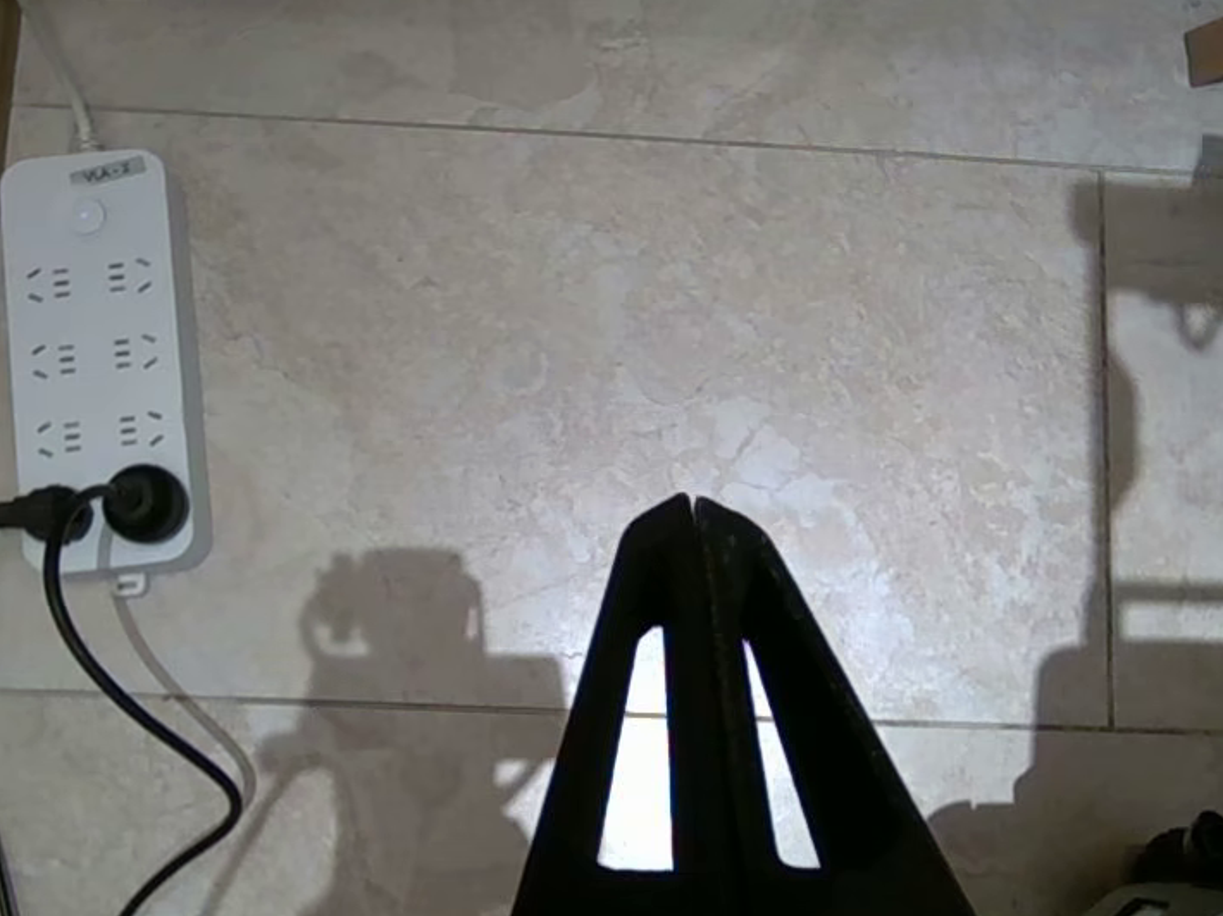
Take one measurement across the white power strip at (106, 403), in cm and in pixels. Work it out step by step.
True size ≈ 23.0 cm
Edges: (88, 154), (119, 582)
Size in pixels = √((119 − 88)² + (582 − 154)²) = 429 px
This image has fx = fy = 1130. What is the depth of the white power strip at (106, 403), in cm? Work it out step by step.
Distance from the camera = focal length × true size ÷ size in pixels = 1130 × 23.0 ÷ 429 = 60.6 cm
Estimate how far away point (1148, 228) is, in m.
0.658
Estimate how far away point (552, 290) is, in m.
0.636
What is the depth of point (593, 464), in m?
0.627
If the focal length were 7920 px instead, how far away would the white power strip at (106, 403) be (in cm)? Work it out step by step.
Distance from the camera = focal length × true size ÷ size in pixels = 7920 × 23.0 ÷ 429 = 424.6 cm
